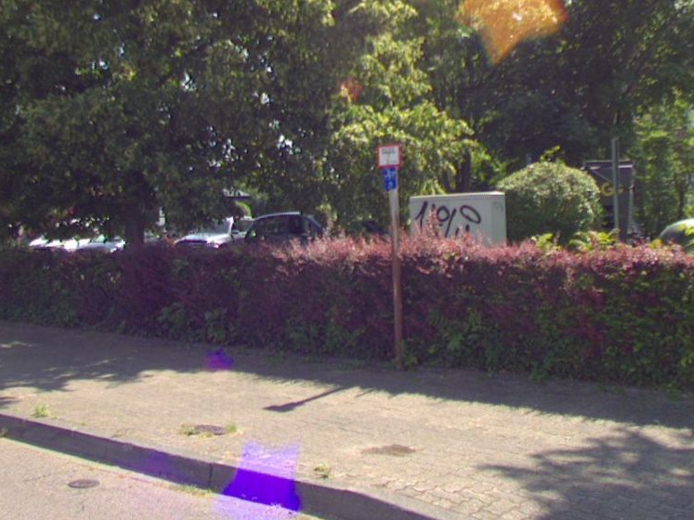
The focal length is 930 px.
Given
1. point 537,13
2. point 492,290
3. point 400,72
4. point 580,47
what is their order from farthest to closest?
point 580,47, point 537,13, point 400,72, point 492,290

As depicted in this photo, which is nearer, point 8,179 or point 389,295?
point 389,295

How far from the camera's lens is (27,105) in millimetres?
12233

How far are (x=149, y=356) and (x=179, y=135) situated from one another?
3.68 metres

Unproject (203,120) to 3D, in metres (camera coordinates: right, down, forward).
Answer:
(-1.83, -1.73, 11.63)

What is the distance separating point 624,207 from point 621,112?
509cm

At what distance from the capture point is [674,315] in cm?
725

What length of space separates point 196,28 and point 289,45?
147 cm

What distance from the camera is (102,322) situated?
1130 centimetres

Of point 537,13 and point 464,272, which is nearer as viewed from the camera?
point 464,272

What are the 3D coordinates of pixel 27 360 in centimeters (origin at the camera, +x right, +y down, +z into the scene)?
(-347, 106, 988)

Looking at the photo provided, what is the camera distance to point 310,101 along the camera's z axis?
11233 mm

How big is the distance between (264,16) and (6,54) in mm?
3932

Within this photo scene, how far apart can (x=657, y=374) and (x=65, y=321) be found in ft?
24.1

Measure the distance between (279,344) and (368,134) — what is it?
3785mm

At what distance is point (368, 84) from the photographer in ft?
51.7

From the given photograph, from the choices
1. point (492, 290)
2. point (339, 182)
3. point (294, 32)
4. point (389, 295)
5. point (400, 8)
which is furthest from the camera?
point (294, 32)

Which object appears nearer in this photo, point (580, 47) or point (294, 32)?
point (294, 32)

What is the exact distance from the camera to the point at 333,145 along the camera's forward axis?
12.2m

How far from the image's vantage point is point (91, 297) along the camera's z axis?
11.3 meters

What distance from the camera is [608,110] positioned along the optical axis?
832 inches

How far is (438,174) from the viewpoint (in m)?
13.0

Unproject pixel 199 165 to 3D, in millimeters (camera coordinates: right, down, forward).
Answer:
(-1919, -1190, 11858)
